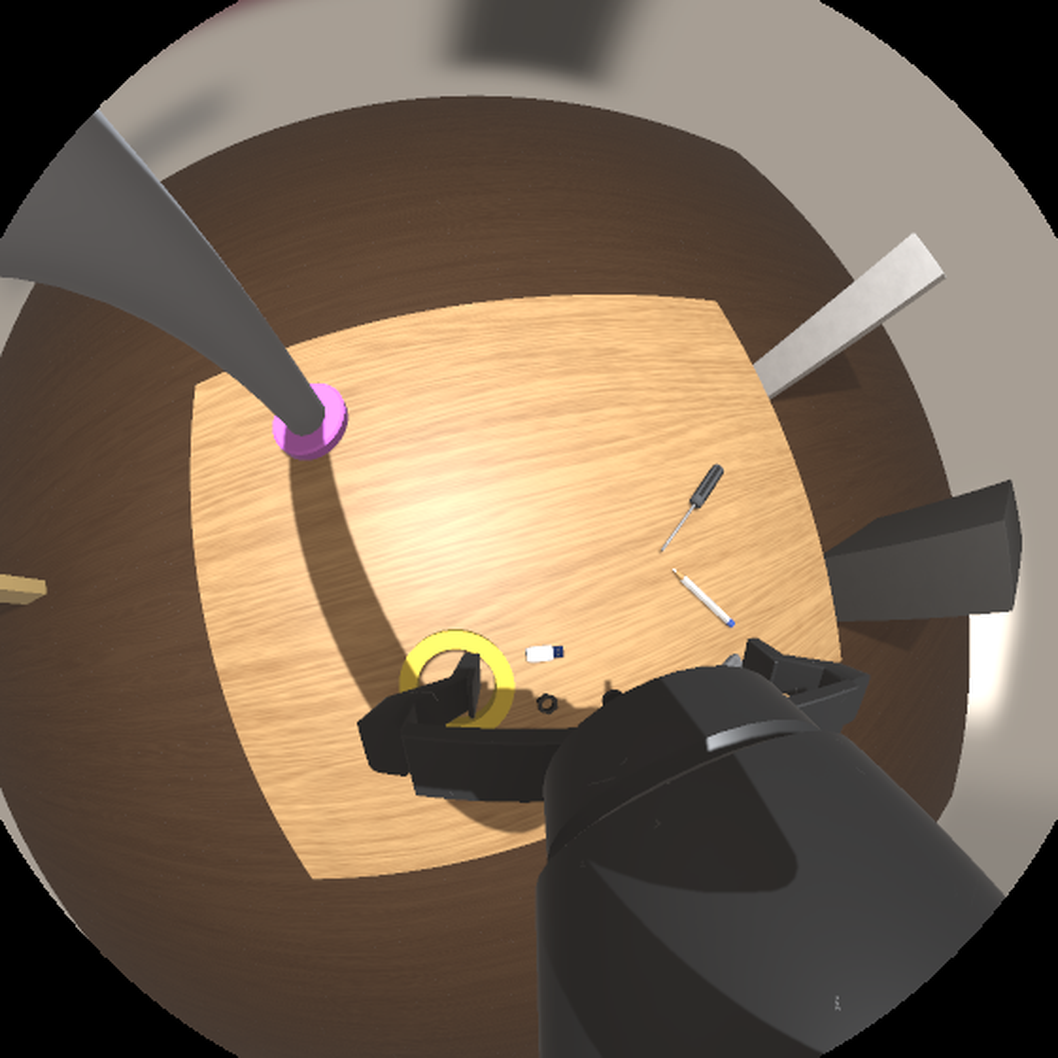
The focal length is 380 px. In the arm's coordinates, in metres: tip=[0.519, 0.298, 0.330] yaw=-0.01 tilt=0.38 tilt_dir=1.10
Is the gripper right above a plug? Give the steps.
Plug: pixel (543, 652)
Where the gripper would land: (518, 623)
Offset right in the picture ≈ 0.023 m
Offset up in the picture ≈ -0.030 m
Picture right, in the arm's axes = (cos(yaw), sin(yaw)) = (cos(-0.01), sin(-0.01)) = (1.000, -0.010)
Picture up, in the arm's axes = (-sin(yaw), cos(yaw)) = (0.010, 1.000)
Move = offset right × picture right + offset up × picture up = 0.023 × (1.000, -0.010) + (-0.030) × (0.010, 1.000) = (0.023, -0.030) m
Target = tip + move = (0.519, 0.298) + (0.023, -0.030) = (0.542, 0.268) m
Distance to move = √(0.023² + (-0.030)²) = 0.038 m
Lined up (within 0.02 m)? 0.038 ≥ 0.02, so no
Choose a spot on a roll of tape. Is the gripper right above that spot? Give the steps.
Roll of tape: pixel (475, 645)
Where the gripper would land: (518, 623)
Offset right in the picture ≈ -0.045 m
Offset up in the picture ≈ -0.019 m
Picture right, in the arm's axes = (cos(yaw), sin(yaw)) = (cos(-0.01), sin(-0.01)) = (1.000, -0.010)
Picture up, in the arm's axes = (-sin(yaw), cos(yaw)) = (0.010, 1.000)
Move = offset right × picture right + offset up × picture up = -0.045 × (1.000, -0.010) + (-0.019) × (0.010, 1.000) = (-0.045, -0.019) m
Target = tip + move = (0.519, 0.298) + (-0.045, -0.019) = (0.474, 0.279) m
Distance to move = √((-0.045)² + (-0.019)²) = 0.049 m
Lined up (within 0.02 m)? 0.049 ≥ 0.02, so no
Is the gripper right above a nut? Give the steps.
Nut: pixel (550, 709)
Where the gripper would land: (518, 623)
Offset right in the picture ≈ 0.032 m
Offset up in the picture ≈ -0.092 m
Picture right, in the arm's axes = (cos(yaw), sin(yaw)) = (cos(-0.01), sin(-0.01)) = (1.000, -0.010)
Picture up, in the arm's axes = (-sin(yaw), cos(yaw)) = (0.010, 1.000)
Move = offset right × picture right + offset up × picture up = 0.032 × (1.000, -0.010) + (-0.092) × (0.010, 1.000) = (0.031, -0.092) m
Target = tip + move = (0.519, 0.298) + (0.031, -0.092) = (0.550, 0.206) m
Distance to move = √(0.031² + (-0.092)²) = 0.097 m
Lined up (within 0.02 m)? 0.097 ≥ 0.02, so no
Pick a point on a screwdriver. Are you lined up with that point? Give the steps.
Screwdriver: pixel (699, 495)
Where the gripper would land: (518, 623)
Offset right in the picture ≈ 0.218 m
Offset up in the picture ≈ 0.141 m
Picture right, in the arm's axes = (cos(yaw), sin(yaw)) = (cos(-0.01), sin(-0.01)) = (1.000, -0.010)
Picture up, in the arm's axes = (-sin(yaw), cos(yaw)) = (0.010, 1.000)
Move = offset right × picture right + offset up × picture up = 0.218 × (1.000, -0.010) + 0.141 × (0.010, 1.000) = (0.219, 0.139) m
Target = tip + move = (0.519, 0.298) + (0.219, 0.139) = (0.738, 0.437) m
Distance to move = √(0.219² + 0.139²) = 0.259 m
Lined up (within 0.02 m)? 0.259 ≥ 0.02, so no
